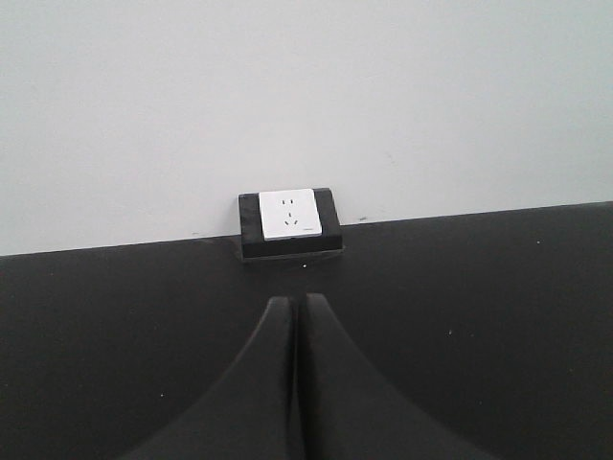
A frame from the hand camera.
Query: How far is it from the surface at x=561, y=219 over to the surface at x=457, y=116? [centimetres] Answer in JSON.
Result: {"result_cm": 24.1}
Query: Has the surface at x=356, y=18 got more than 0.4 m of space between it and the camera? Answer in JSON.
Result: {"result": true}
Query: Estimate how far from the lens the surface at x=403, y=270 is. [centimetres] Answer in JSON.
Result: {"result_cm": 62.0}
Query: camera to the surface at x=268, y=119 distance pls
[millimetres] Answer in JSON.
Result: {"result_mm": 689}
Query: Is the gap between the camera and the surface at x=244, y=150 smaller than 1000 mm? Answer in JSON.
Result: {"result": true}
